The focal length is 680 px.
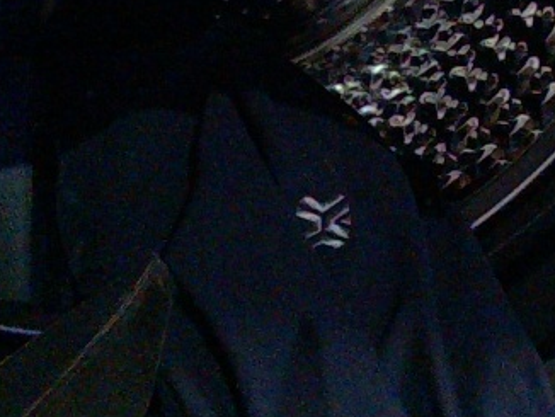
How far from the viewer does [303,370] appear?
0.870 ft

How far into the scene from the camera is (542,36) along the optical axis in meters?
0.462

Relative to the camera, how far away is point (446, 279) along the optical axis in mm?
304

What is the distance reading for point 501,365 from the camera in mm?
273

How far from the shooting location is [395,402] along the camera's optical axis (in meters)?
0.265

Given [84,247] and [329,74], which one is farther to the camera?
[329,74]

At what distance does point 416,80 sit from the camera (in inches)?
21.38

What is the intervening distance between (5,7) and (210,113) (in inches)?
9.86

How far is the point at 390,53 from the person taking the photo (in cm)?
57.5

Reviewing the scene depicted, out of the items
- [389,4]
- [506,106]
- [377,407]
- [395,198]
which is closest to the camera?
[377,407]

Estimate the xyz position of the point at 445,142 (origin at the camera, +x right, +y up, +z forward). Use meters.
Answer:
(0.126, 0.050, 0.498)

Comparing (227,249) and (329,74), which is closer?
(227,249)

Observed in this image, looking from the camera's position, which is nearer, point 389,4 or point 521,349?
point 521,349

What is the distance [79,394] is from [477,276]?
24.6 cm

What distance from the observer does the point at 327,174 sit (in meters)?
0.341

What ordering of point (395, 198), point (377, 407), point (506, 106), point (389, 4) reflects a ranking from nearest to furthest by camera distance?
point (377, 407) → point (395, 198) → point (506, 106) → point (389, 4)

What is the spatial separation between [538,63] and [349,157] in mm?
193

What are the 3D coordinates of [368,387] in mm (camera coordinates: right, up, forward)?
(35, -69, 264)

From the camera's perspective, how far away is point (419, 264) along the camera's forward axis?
0.986 ft

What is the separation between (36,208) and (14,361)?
36.4cm

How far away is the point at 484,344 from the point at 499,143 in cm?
22.3

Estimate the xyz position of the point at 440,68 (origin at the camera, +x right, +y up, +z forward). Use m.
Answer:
(0.131, 0.113, 0.532)

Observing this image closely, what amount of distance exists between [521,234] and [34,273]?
0.260 metres
